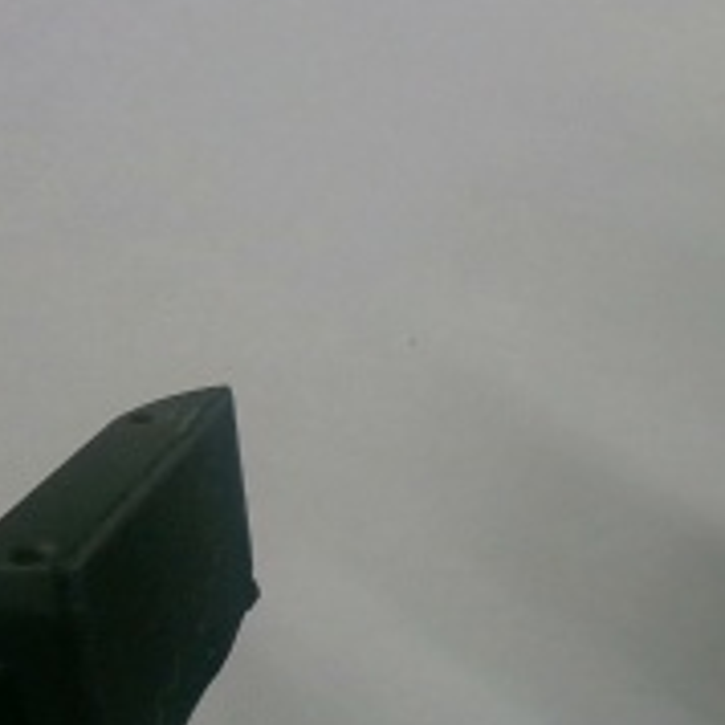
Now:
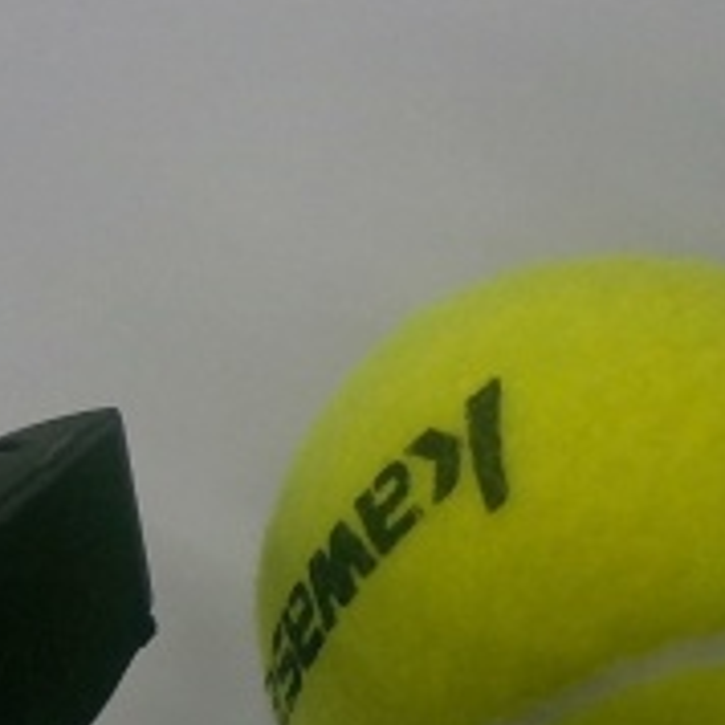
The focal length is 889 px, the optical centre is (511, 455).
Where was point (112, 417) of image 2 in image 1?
on the gripper
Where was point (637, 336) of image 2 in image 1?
out of view
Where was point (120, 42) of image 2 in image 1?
out of view
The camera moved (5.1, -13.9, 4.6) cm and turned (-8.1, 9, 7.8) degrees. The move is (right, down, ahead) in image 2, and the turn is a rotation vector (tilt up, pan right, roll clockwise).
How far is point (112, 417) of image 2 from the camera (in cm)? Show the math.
In image 1: it moves with the camera, so can't triangulate
Depth: about 8.3 cm
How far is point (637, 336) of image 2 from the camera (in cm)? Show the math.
In image 1: out of view, so can't triangulate
Depth: about 6.5 cm
